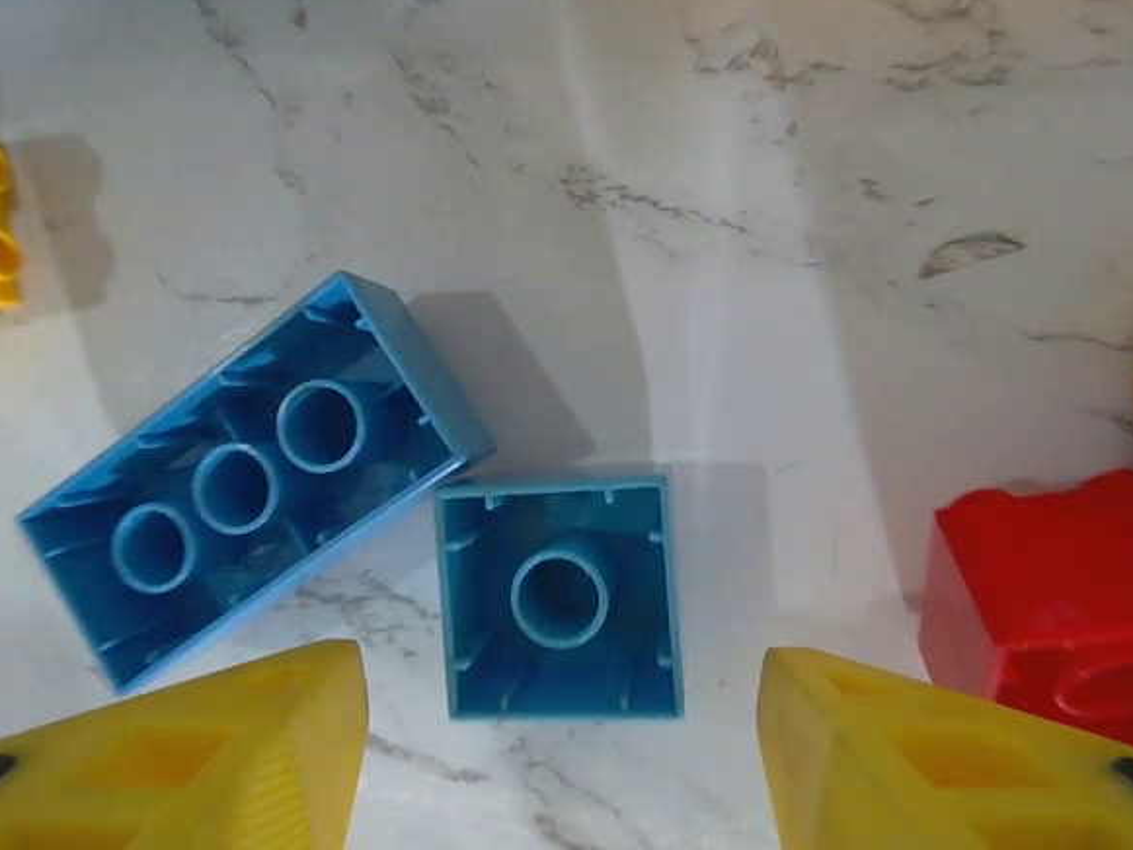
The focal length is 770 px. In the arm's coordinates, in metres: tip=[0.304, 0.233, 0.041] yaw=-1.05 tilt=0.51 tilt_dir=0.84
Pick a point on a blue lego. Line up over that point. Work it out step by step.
Blue lego: at (322, 429)
Going straight down, the gripper lands at: (576, 662)
Gap right in the image ≈ -0.038 m
Gap up in the image ≈ 0.030 m
Image right, in the arm's axes = (cos(yaw), sin(yaw)) = (cos(-1.05), sin(-1.05)) = (0.498, -0.867)
Image up, in the arm's axes = (-sin(yaw), cos(yaw)) = (0.867, 0.498)
Move = gap right × image right + gap up × image up = -0.038 × (0.498, -0.867) + 0.030 × (0.867, 0.498) = (0.007, 0.048) m
New position = tip + move = (0.304, 0.233) + (0.007, 0.048) = (0.311, 0.281) m
Length of the move = √(0.007² + 0.048²) = 0.049 m
Already lined up (within 0.02 m)? 0.049 ≥ 0.02, so no
